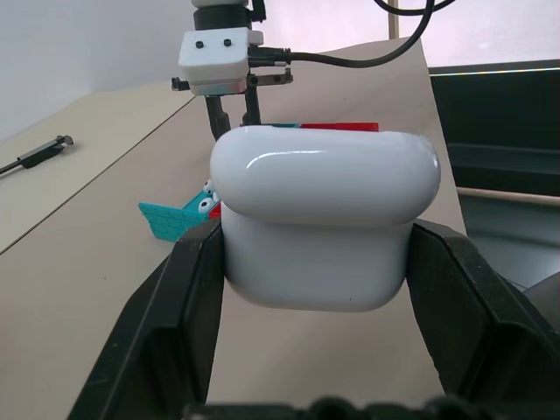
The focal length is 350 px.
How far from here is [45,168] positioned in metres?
0.470

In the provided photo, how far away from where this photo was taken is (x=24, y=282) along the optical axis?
0.258 meters

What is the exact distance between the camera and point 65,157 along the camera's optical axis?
489 mm

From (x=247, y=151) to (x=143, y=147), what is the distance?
420mm

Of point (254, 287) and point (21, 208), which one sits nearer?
point (254, 287)

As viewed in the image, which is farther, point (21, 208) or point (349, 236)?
point (21, 208)

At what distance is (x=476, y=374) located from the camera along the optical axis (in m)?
0.064

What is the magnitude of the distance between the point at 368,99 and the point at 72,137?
0.476 metres

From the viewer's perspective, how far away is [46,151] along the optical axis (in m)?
0.498

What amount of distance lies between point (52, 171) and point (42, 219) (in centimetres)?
13.7

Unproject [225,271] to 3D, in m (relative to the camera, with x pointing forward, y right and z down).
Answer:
(0.094, -0.015, 0.016)

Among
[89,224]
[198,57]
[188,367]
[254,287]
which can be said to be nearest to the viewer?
[188,367]

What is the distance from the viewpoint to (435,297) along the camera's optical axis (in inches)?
3.03

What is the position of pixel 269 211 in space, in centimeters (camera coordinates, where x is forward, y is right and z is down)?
(7.7, -0.3, 0.0)

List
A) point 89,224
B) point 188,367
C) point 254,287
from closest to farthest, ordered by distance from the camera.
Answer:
point 188,367
point 254,287
point 89,224

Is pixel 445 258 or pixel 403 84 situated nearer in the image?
pixel 445 258

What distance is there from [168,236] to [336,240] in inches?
7.93

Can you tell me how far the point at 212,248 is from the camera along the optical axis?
0.272ft

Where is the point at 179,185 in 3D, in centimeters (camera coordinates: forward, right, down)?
(33.4, -9.9, -2.7)

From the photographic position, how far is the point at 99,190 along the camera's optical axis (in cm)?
37.1

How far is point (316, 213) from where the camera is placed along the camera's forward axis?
7.6cm

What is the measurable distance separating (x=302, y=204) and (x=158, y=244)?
0.688 feet
